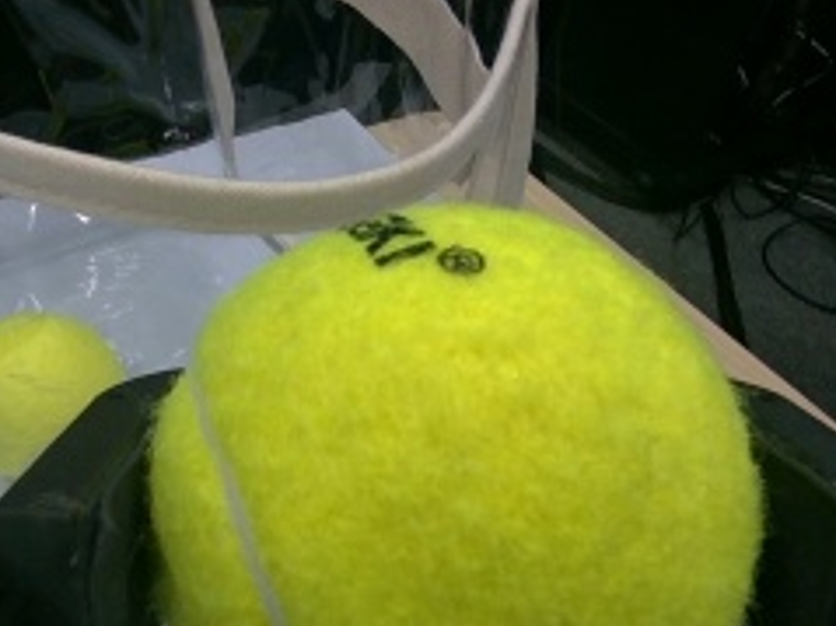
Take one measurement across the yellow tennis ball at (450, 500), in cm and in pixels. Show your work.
Physical size ≈ 5.7 cm
Endpoints: (152, 500), (757, 500)
Size in pixels = 757 - 152 = 605 px
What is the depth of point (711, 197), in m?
1.645
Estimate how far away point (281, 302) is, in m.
0.072
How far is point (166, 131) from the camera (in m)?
0.408
